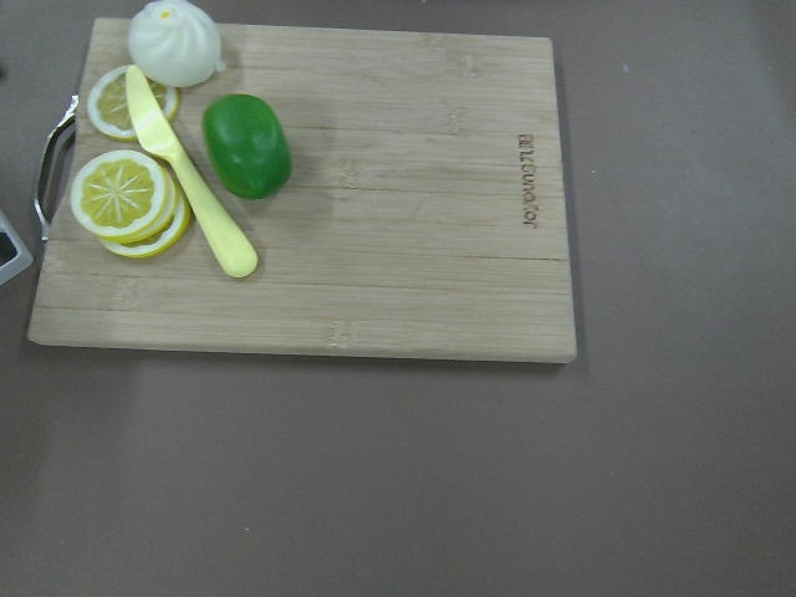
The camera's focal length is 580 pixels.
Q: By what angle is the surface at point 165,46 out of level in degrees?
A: 40
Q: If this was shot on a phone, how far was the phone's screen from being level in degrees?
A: 17
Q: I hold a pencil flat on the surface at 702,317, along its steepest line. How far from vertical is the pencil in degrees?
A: 90
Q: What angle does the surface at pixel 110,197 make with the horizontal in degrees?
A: 2
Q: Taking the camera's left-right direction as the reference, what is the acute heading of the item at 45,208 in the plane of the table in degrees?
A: 89
